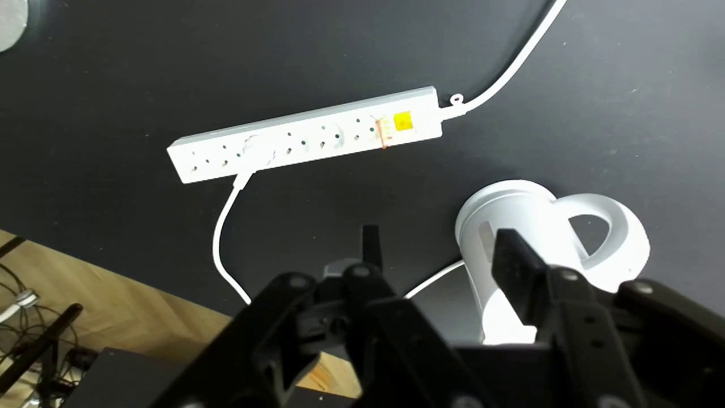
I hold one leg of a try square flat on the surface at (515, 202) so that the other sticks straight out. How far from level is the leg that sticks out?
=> 1°
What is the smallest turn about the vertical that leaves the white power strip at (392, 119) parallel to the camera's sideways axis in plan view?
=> 13°
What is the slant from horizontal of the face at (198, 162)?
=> 10°
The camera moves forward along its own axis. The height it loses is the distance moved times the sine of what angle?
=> 61°
